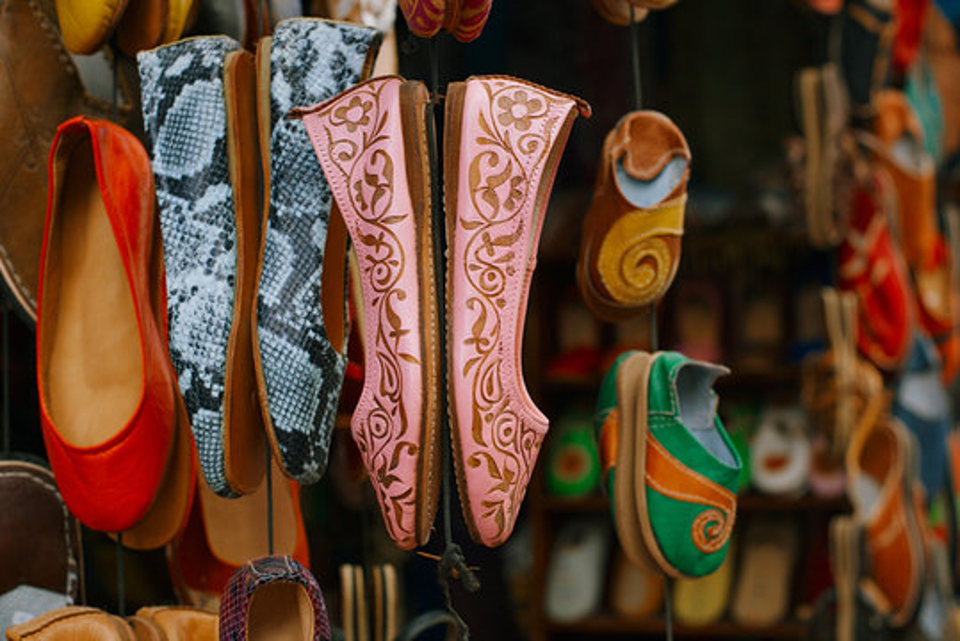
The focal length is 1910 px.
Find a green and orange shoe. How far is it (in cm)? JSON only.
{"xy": [683, 465], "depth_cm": 109.6}
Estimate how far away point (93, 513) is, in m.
1.032
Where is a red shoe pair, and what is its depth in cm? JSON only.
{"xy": [109, 340], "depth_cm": 108.3}
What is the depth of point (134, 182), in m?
1.049
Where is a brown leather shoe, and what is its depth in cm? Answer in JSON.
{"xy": [634, 218], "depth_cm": 113.0}
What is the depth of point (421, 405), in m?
0.935
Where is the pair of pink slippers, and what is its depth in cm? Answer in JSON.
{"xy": [478, 287], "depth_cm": 94.7}
